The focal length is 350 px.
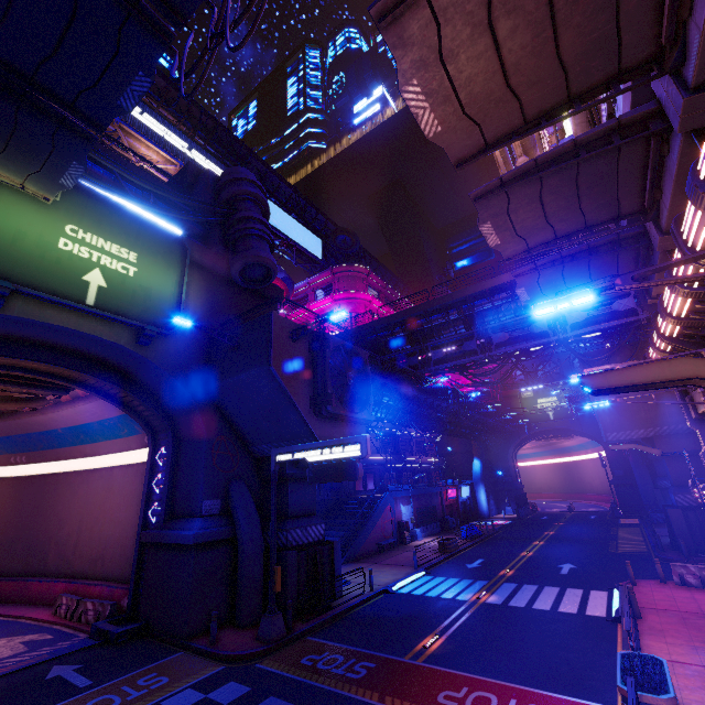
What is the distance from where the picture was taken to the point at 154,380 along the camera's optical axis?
17609mm

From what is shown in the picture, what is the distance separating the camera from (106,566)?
20.4 m

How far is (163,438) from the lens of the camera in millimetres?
19734

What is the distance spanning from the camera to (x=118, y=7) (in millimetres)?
7855

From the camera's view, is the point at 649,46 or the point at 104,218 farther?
the point at 104,218

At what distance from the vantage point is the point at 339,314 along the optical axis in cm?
1574

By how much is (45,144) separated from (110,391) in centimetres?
1195

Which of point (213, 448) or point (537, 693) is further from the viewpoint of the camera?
point (213, 448)

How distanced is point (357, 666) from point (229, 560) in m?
7.73

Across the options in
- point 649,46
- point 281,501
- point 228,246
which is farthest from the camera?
point 228,246

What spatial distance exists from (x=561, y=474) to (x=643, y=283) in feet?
290

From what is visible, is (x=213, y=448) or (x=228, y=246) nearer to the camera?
(x=213, y=448)

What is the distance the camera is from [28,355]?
14.8m

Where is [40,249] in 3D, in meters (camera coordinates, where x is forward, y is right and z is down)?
(13.40, -11.87, -3.91)

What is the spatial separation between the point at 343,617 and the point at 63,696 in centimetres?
1014

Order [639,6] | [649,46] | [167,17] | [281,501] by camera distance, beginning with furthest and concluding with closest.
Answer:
[281,501] > [167,17] > [649,46] > [639,6]

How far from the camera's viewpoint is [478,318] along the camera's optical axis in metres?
28.2

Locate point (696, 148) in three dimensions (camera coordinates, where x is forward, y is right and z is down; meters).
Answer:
(7.52, 7.34, -4.36)

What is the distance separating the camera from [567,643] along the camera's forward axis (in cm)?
1230

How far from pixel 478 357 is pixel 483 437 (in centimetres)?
2431

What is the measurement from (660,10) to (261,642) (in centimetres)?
2045

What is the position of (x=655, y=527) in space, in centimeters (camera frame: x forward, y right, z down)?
(3356, 2890, 1662)

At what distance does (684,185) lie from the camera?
8523mm
